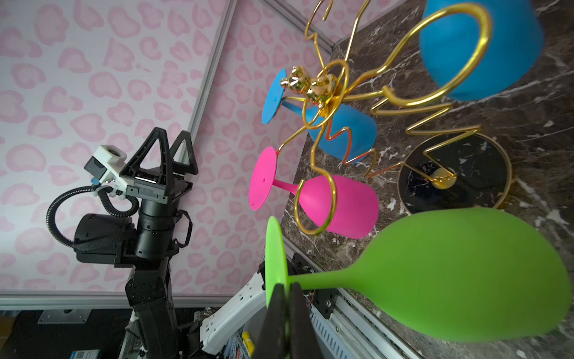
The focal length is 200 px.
- which one is more distant the point at (x=61, y=151) or the point at (x=359, y=35)
Use a full sentence.
- Given the point at (x=61, y=151) and the point at (x=359, y=35), the farther one from the lens is the point at (x=359, y=35).
- depth check: the point at (x=492, y=57) beyond the point at (x=273, y=219)? Reply YES or NO.
- YES
- I'd like the distance from the camera to the point at (x=117, y=213). Use a full sentence.
- The point at (x=117, y=213) sits 0.319 meters from the camera.
- Please report the distance between the lens and the point at (x=108, y=53). Use a full sentence.
- Judging by eye, the point at (x=108, y=53) is 0.552 meters from the camera.
- Let me check the distance from the point at (x=69, y=164) to the point at (x=273, y=219). Use a full sentence.
- The actual distance between the point at (x=69, y=164) and the point at (x=273, y=219) is close to 0.731 meters.
- Please estimate how far the point at (x=359, y=35) lies from the point at (x=61, y=151). Use a full sentence.
- The straight-line distance between the point at (x=359, y=35) and the point at (x=61, y=151) is 0.935 meters.
- Please tell me the depth of the point at (x=69, y=164) as seen from the camera. Use a full sentence.
- The camera depth at the point at (x=69, y=164) is 0.549 meters.
